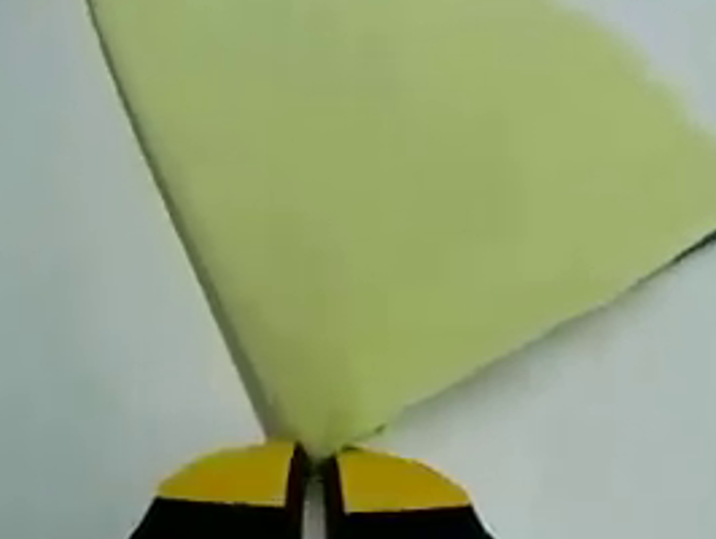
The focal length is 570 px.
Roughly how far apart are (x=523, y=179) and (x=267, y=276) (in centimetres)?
8.7

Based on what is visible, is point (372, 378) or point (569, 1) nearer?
point (372, 378)

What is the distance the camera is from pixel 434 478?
0.096m

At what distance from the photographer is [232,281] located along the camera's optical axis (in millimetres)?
150

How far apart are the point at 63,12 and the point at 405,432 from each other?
0.247m

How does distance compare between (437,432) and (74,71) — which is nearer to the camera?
(437,432)

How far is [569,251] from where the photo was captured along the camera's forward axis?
6.31 inches

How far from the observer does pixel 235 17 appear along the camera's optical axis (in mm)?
228

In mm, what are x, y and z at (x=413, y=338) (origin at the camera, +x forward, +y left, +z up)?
(141, -14, -17)

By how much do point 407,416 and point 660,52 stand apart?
9.60 inches

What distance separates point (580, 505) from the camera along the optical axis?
0.125 metres

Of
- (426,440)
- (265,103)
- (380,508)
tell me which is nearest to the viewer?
(380,508)

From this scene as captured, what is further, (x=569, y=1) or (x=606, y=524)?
(x=569, y=1)

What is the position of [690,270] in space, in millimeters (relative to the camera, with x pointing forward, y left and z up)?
(172, -113, -4)

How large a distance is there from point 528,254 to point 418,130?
5.9cm

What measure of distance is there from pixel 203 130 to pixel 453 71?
9.9cm

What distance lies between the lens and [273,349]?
5.46 inches

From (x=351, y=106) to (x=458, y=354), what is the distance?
98 millimetres

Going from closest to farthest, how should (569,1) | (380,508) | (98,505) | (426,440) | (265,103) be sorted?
(380,508)
(98,505)
(426,440)
(265,103)
(569,1)

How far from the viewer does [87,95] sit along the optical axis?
19.5cm

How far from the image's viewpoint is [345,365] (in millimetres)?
136

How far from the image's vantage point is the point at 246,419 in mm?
131

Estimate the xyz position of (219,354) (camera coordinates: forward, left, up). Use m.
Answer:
(0.140, 0.034, -0.022)
